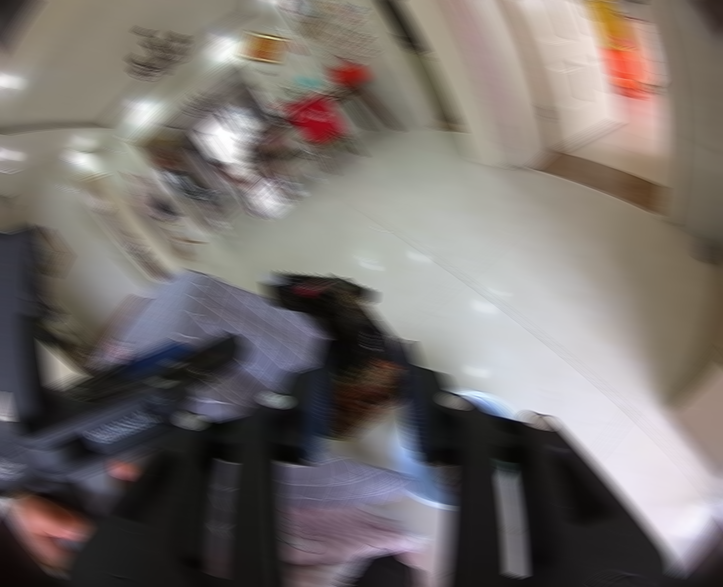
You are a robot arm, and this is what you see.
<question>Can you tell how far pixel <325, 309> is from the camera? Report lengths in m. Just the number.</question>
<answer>0.115</answer>
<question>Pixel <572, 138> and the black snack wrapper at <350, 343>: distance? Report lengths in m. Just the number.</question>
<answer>1.861</answer>
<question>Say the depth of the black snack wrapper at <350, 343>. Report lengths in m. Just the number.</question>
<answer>0.113</answer>
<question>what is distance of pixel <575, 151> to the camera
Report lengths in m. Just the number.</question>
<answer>1.132</answer>
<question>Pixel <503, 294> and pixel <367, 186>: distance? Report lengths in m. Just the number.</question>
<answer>1.449</answer>
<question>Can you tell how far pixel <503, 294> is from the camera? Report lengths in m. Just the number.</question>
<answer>0.899</answer>
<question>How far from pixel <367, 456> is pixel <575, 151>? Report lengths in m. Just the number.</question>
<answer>1.803</answer>
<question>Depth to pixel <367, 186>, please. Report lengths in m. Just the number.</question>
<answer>2.020</answer>
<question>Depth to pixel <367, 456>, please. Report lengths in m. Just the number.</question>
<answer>0.767</answer>
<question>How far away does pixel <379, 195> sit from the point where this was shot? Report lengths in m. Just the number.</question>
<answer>1.819</answer>
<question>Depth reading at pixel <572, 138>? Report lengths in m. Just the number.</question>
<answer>1.140</answer>
